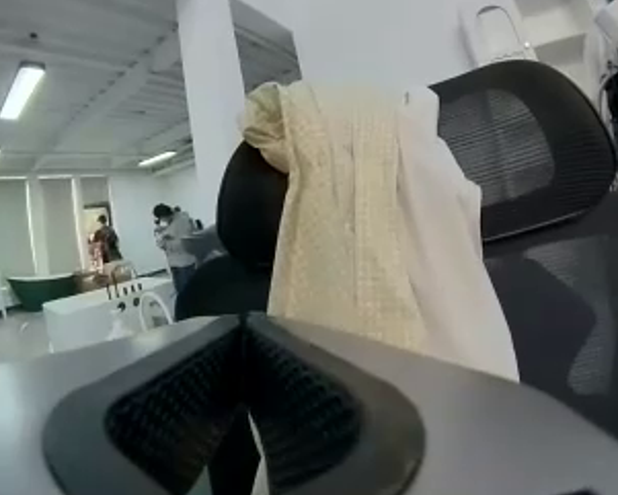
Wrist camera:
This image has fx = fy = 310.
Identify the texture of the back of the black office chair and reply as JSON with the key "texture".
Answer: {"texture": "mesh"}
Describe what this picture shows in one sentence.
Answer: A pale yellow and white cloth hangs over a black office chair behind a dark gripper, with two people standing farther back in a bright white room.
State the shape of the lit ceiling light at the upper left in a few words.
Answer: Long, narrow rectangle
Work out how far the pale yellow garment near x=378, y=220 is from the camera's viewpoint. (Unit: inches) Leave out the unit.
Answer: 8.9
How far from the camera would you say point x=327, y=21 is (inches)? Leave out the unit.
Answer: 72.6
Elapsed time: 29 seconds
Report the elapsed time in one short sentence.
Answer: The elapsed time is 29 seconds.
